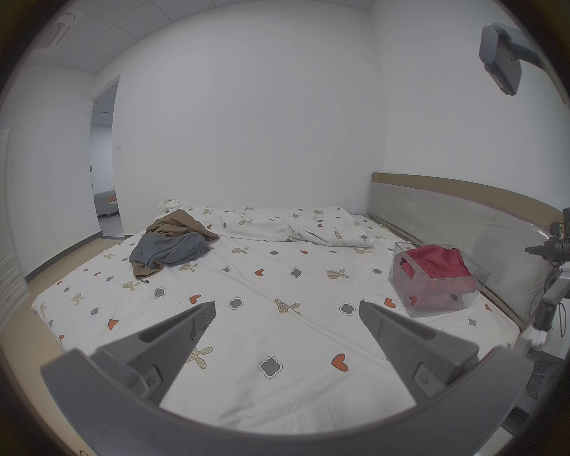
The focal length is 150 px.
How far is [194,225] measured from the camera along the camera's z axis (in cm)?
73.6

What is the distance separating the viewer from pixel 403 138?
978 mm

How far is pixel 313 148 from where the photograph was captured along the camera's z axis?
1.218 m

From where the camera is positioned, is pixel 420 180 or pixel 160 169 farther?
pixel 160 169

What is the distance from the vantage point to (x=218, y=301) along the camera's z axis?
1.396 feet

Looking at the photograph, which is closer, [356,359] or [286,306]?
[356,359]

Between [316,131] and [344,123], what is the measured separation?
10.69 inches

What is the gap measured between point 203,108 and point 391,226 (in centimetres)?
184.4

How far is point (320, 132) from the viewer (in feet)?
3.845

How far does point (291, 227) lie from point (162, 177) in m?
1.411

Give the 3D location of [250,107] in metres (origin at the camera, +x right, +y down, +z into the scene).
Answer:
(-0.287, -1.019, 1.066)

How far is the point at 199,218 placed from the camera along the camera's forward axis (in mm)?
1077

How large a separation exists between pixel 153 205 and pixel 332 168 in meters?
1.871

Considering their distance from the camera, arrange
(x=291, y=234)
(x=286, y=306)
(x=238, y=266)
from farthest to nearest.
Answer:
(x=291, y=234) → (x=238, y=266) → (x=286, y=306)

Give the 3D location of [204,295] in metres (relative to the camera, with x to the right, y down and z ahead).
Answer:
(-0.259, 0.216, 0.442)

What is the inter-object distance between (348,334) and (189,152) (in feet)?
5.408

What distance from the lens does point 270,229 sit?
892 mm

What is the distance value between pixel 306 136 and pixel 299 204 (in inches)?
23.44

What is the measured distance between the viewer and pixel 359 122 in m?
1.144

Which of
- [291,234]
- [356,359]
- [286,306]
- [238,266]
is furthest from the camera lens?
[291,234]

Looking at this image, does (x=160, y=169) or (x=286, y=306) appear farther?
(x=160, y=169)

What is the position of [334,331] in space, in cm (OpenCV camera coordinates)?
(12.4, 25.8, 33.5)

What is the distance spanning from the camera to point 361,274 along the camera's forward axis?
0.551 metres
